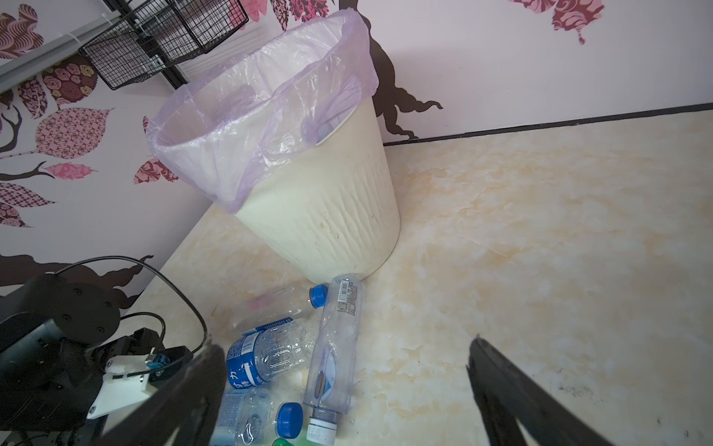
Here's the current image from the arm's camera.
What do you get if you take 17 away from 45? 28
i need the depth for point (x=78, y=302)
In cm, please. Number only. 22.0
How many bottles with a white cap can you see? Just one
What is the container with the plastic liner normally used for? It is used for collecting rubbish.
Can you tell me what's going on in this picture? A cream-coloured bin with a pale purple liner stands on a marbled surface beside several clear plastic bottles, with leaf-patterned wallpaper behind and dark gripper fingers at the bottom edge.
